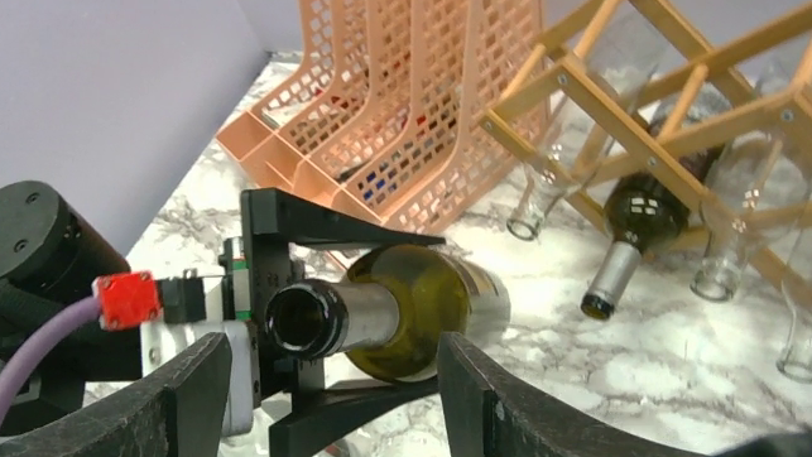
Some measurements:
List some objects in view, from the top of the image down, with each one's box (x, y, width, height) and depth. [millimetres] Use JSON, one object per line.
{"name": "clear glass cup", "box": [506, 11, 163, 230], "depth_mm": 512}
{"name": "dark wine bottle", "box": [581, 87, 149, 234], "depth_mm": 493}
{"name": "dark wine bottle", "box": [264, 245, 247, 138], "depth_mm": 237}

